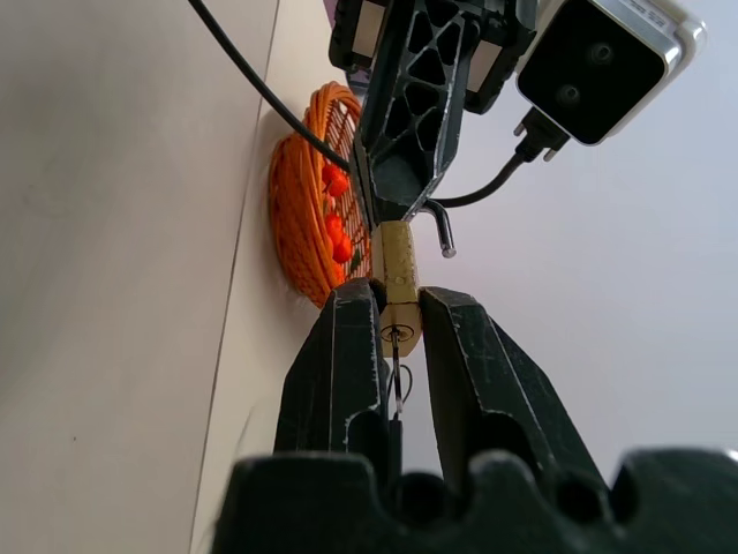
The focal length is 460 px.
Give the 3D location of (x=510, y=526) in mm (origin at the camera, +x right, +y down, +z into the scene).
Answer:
(16, 27, 49)

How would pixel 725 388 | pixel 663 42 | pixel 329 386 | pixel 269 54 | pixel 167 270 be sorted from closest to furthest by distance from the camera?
1. pixel 329 386
2. pixel 663 42
3. pixel 167 270
4. pixel 269 54
5. pixel 725 388

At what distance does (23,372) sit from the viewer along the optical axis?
188 millimetres

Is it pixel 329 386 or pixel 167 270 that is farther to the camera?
pixel 167 270

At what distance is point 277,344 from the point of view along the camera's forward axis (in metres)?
0.47

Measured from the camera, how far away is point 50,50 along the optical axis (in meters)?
0.21

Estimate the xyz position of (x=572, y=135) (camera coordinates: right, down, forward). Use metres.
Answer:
(0.084, -0.056, 0.182)

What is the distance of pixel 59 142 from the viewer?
8.28 inches

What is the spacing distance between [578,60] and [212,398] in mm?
317

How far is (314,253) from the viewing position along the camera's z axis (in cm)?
40.5

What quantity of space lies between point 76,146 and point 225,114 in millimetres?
173

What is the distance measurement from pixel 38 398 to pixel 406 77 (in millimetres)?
201

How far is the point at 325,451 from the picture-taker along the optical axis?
6.5 cm

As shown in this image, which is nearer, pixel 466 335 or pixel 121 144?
pixel 466 335

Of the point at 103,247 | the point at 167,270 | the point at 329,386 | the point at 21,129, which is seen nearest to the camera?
the point at 329,386

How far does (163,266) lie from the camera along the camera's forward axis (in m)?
0.29

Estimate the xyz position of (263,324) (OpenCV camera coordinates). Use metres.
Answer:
(-0.096, 0.047, 0.438)

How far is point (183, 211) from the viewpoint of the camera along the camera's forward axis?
1.030ft

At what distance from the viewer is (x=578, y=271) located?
71.8cm

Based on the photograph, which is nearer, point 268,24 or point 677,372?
point 268,24

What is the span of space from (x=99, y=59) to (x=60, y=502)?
0.22m

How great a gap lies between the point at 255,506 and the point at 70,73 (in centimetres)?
24.6

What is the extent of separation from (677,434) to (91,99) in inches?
31.16
